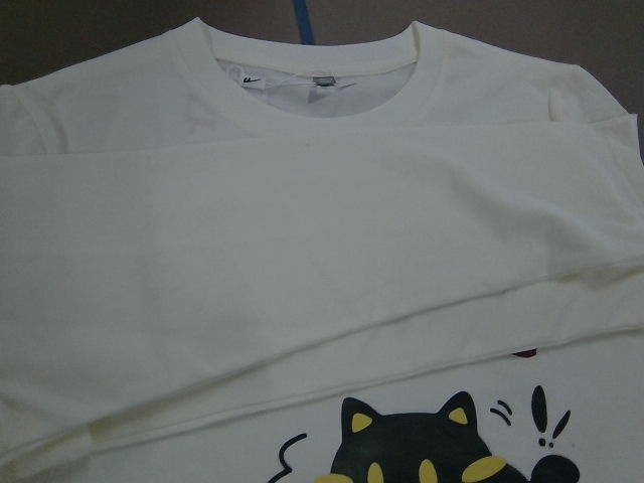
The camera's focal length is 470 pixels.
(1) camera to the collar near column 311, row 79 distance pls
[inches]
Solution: 13.4 inches.
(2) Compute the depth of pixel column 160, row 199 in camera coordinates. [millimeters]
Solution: 287 millimeters.
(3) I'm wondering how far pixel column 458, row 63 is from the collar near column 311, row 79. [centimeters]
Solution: 12.3 centimeters.
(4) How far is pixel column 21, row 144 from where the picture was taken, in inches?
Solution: 11.1 inches.
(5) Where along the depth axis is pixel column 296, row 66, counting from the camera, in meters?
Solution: 0.340 meters.
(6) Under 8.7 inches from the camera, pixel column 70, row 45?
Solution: No.
